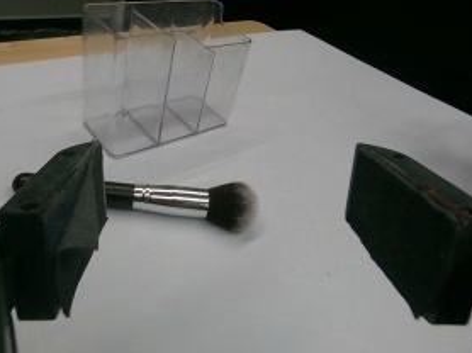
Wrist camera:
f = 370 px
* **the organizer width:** 13.2 centimetres
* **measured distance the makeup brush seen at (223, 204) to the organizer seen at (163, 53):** 11.2 centimetres
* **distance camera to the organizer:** 25.7 centimetres
